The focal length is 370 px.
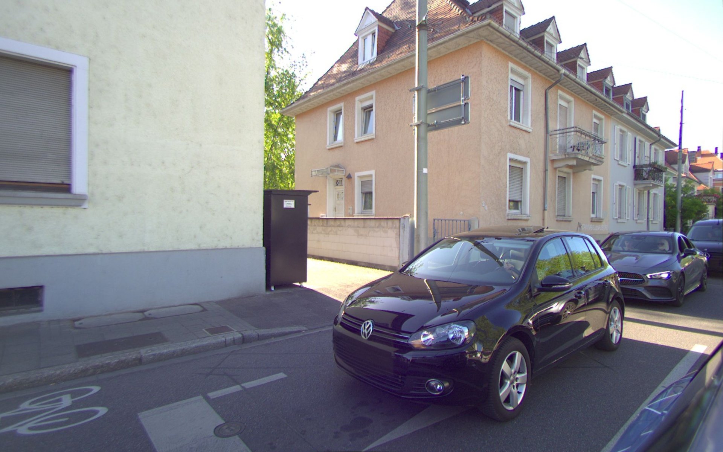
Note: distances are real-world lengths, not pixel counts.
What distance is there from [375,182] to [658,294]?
34.6ft

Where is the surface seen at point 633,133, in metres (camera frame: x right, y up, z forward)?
(16.71, 5.13, 22.58)

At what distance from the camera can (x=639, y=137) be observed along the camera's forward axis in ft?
76.9

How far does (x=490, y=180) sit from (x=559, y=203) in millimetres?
5462

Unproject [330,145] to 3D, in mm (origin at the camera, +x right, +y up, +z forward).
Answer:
(-1258, 3594, 18303)

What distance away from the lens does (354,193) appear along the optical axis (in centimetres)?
1705

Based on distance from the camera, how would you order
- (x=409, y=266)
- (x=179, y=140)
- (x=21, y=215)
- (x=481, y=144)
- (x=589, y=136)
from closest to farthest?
(x=409, y=266) < (x=21, y=215) < (x=179, y=140) < (x=481, y=144) < (x=589, y=136)

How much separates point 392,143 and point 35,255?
1217 centimetres

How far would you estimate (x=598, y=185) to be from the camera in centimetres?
1952

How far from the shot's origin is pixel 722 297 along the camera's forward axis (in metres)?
7.81

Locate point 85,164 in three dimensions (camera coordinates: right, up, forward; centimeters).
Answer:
(-392, 80, 541)

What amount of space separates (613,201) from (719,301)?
15.0 meters

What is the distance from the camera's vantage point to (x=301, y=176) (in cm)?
2058

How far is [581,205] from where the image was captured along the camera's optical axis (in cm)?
1754

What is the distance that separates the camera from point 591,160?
53.6 ft

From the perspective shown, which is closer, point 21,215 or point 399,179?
point 21,215

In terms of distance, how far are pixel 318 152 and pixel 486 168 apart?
9.52 meters

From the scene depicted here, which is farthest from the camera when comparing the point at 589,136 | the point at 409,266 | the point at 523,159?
the point at 589,136

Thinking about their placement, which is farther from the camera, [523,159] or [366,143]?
[366,143]

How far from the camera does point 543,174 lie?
15.0 meters

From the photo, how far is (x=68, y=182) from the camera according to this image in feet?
17.8

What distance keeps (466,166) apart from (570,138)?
7.72m

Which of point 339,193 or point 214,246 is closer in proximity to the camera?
point 214,246
